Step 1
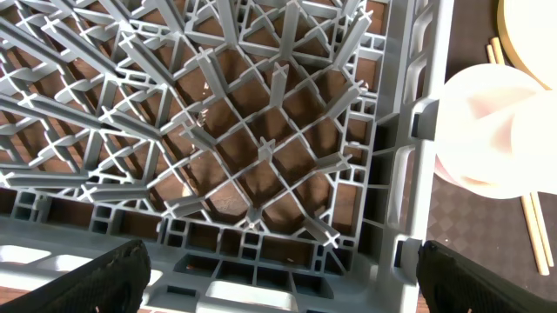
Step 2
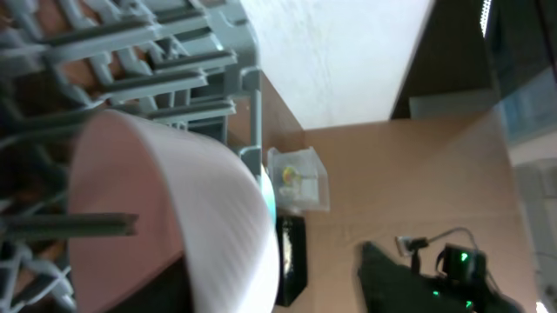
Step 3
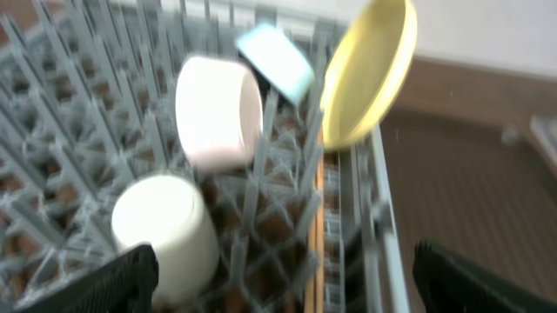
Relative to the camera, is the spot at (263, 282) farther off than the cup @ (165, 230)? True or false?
true
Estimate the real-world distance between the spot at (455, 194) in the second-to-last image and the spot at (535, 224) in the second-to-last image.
100.6 inches
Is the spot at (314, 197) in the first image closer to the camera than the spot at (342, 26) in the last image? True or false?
true
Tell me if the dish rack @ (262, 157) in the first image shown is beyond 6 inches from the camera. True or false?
true
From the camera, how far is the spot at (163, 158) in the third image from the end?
10.7 inches
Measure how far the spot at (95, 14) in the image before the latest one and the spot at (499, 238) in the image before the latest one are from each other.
50.4 inches
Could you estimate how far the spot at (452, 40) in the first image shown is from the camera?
11.8 inches
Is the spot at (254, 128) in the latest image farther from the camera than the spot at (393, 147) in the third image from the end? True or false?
true
